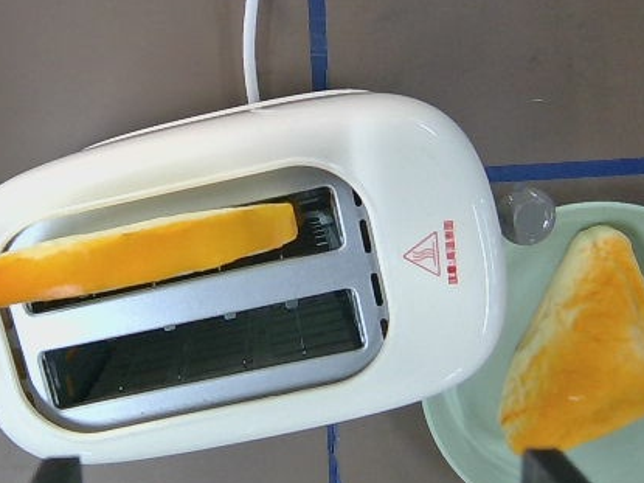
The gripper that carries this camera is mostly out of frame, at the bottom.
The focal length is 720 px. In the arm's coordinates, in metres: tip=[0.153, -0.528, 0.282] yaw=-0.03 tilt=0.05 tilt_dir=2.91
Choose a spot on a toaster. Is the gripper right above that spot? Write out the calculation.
Toaster: pixel (353, 322)
Going straight down, the gripper lands at: (291, 303)
Error right in the image: about 0.026 m
Error up in the image: about -0.002 m
Image right, in the arm's axes = (cos(yaw), sin(yaw)) = (cos(-0.03), sin(-0.03)) = (1.000, -0.030)
Image up, in the arm's axes = (-sin(yaw), cos(yaw)) = (0.030, 1.000)
Move = error right * image right + error up * image up = 0.026 * (1.000, -0.030) + (-0.002) * (0.030, 1.000) = (0.026, -0.003) m
Goal = tip + move = (0.153, -0.528) + (0.026, -0.003) = (0.179, -0.531) m
Distance to move = sqrt(0.026^2 + (-0.003)^2) = 0.026 m
Lined up (within 0.02 m)? 0.026 >= 0.02, so no
